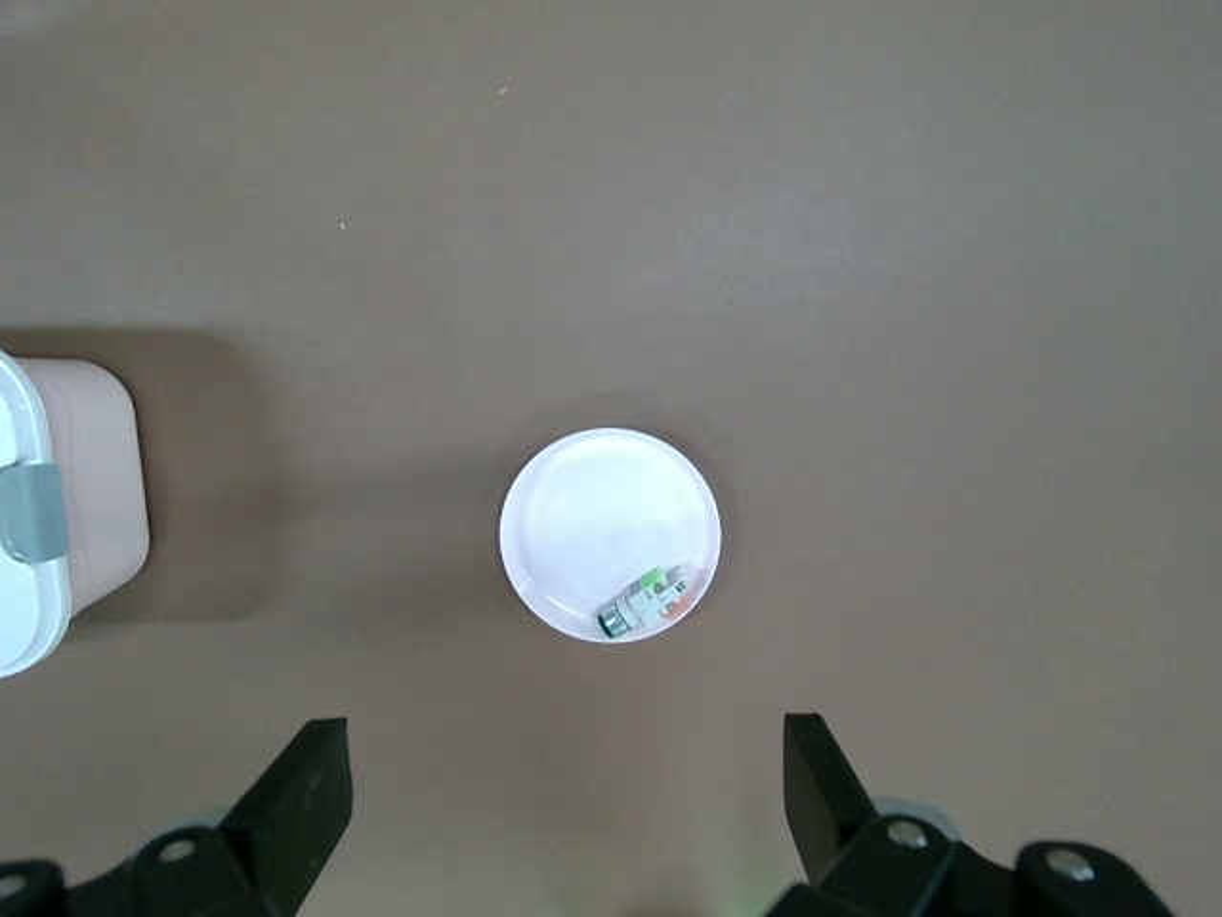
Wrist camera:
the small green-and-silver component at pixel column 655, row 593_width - 4.0 cm
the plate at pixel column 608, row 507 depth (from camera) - 62.6 cm
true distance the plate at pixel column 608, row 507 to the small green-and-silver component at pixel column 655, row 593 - 8.2 cm
